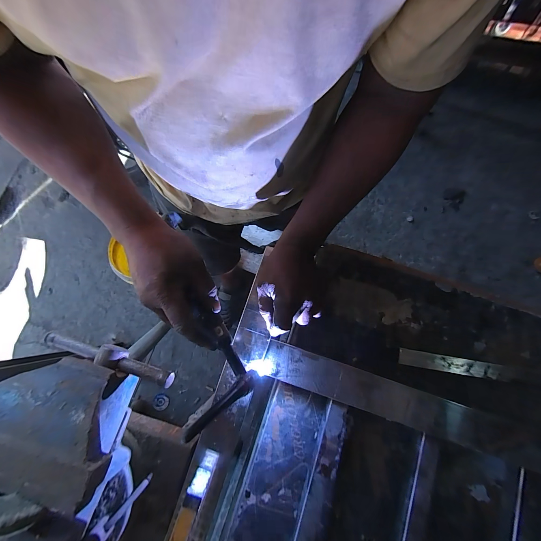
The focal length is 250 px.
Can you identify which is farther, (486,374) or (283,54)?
(486,374)

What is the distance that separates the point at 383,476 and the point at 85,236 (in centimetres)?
138.0

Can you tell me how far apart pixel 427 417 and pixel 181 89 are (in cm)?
47.7

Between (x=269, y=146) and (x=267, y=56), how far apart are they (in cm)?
8.6

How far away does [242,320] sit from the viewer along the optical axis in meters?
0.373

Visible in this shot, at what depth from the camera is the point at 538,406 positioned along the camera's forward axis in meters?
0.367

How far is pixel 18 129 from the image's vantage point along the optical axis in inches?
9.76

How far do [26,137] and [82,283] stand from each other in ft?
3.571

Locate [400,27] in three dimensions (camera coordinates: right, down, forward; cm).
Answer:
(10.0, -18.6, 19.5)

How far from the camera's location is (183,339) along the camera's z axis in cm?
111.5

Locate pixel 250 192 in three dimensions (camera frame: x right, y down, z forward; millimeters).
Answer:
(-26, -103, 339)

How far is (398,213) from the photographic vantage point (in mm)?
1201

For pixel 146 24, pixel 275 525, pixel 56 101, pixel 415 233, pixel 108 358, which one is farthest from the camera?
pixel 415 233

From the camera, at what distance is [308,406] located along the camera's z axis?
0.396m

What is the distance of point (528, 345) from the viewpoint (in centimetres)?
40.4

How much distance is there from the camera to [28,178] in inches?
47.95

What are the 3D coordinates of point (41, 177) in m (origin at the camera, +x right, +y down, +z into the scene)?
(-1.094, -0.445, 1.216)

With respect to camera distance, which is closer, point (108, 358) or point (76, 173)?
point (76, 173)

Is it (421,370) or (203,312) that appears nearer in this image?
(203,312)

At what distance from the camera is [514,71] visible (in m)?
1.299

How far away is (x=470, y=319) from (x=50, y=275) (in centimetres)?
151.3

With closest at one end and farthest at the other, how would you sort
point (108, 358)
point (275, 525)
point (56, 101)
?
point (56, 101), point (108, 358), point (275, 525)

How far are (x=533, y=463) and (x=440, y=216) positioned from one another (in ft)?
3.565
